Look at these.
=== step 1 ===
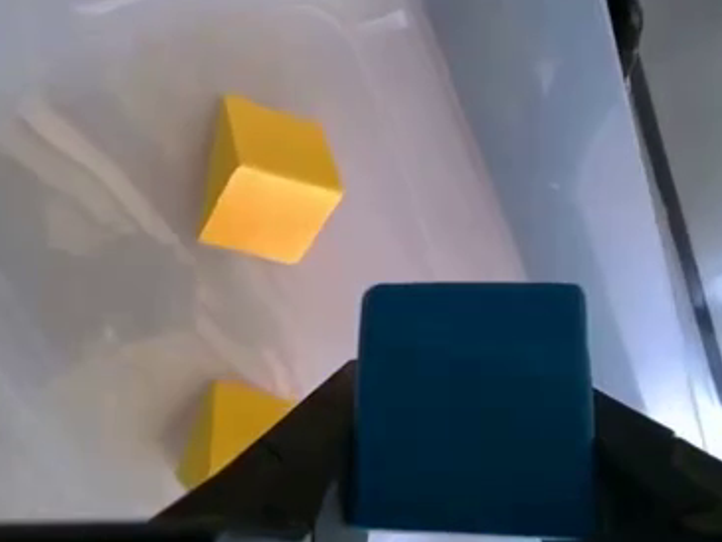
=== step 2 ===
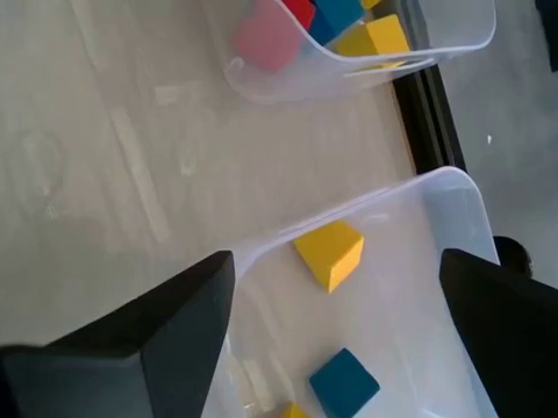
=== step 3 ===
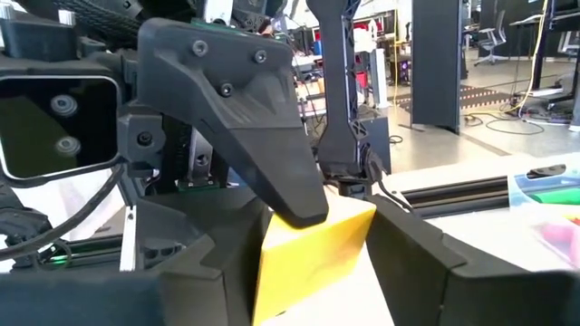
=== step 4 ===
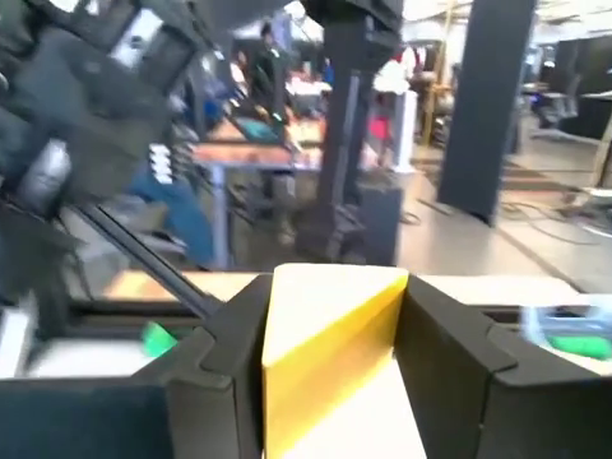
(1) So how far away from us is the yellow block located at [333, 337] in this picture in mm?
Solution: Approx. 84 mm
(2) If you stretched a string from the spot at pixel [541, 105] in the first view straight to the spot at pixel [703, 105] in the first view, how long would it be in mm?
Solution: Approx. 1826 mm
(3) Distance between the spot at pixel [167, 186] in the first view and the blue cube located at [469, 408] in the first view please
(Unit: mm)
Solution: Approx. 126 mm
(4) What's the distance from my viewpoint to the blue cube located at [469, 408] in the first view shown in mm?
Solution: Approx. 78 mm
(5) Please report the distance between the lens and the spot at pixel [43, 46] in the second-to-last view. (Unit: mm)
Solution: Approx. 108 mm
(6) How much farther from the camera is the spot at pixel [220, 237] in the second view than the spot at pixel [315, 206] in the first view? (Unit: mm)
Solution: 28 mm
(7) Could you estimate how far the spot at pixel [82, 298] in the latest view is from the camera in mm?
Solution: Approx. 590 mm
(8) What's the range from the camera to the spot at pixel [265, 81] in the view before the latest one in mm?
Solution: Approx. 110 mm
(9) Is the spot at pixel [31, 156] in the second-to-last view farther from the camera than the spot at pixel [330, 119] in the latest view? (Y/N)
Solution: N
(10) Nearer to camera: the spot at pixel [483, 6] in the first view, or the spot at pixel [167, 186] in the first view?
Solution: The spot at pixel [167, 186] in the first view
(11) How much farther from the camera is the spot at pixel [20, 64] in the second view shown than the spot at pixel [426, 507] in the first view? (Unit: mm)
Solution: 95 mm
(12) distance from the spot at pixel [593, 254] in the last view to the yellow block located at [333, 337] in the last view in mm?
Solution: Approx. 3501 mm
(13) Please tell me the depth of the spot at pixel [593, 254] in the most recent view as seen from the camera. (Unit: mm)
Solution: Approx. 2947 mm
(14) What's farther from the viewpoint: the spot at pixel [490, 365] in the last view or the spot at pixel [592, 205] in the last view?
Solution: The spot at pixel [592, 205] in the last view
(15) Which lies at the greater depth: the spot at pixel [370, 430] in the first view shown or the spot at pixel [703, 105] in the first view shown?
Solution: The spot at pixel [703, 105] in the first view shown
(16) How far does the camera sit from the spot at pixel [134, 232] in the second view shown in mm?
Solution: Approx. 185 mm
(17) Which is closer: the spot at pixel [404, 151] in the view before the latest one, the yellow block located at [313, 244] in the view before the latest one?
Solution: The yellow block located at [313, 244] in the view before the latest one
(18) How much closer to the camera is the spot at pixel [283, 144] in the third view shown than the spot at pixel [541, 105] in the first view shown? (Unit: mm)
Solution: 162 mm
